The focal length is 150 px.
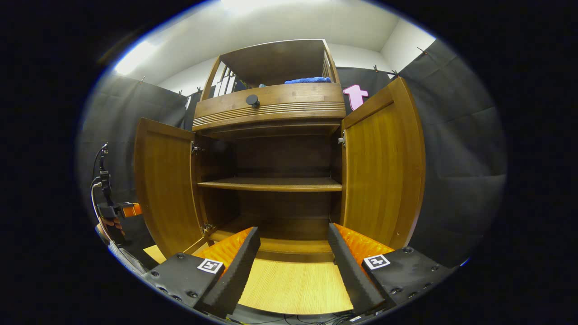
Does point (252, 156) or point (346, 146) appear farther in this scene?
point (252, 156)

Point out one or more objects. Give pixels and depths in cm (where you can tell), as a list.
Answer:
- black knob (253, 100): 39.5 cm
- bare inner shelf (271, 183)
- blue cloth (309, 80): 44.6 cm
- wooden shoe cabinet (271, 101): 42.7 cm
- wooden tabletop (293, 289)

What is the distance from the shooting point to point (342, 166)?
41.7 centimetres

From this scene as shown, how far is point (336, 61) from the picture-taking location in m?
0.952

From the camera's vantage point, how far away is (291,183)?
541 millimetres

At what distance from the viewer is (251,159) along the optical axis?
0.851 meters

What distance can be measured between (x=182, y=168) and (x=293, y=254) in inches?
24.73

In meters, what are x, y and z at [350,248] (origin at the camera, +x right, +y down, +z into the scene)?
(0.049, 0.076, 0.092)

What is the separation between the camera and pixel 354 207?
320mm

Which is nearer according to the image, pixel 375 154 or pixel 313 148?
pixel 375 154

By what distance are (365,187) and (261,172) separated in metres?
0.662

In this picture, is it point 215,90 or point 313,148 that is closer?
point 215,90

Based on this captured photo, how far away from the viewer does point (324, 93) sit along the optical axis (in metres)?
0.403

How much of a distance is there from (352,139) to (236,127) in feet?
1.234

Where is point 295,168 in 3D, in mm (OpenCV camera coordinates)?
(32, 14, 822)

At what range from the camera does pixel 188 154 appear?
18.09 inches

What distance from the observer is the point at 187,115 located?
114.6 centimetres

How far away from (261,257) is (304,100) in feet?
2.408
